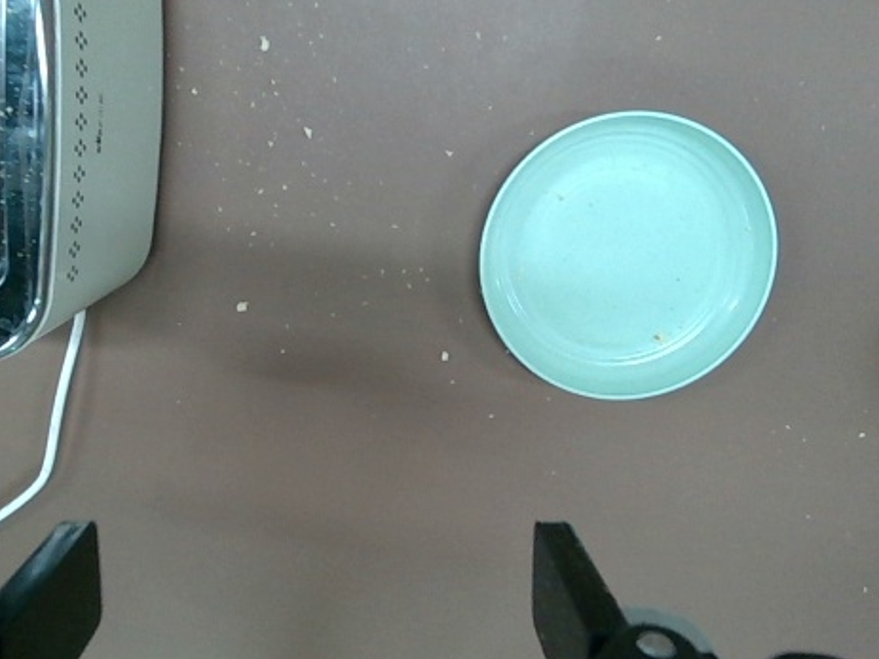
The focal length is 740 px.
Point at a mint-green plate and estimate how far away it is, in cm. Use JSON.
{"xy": [631, 236], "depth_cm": 50.9}
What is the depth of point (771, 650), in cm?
57.5
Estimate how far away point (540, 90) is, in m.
0.496
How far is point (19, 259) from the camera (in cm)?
34.9
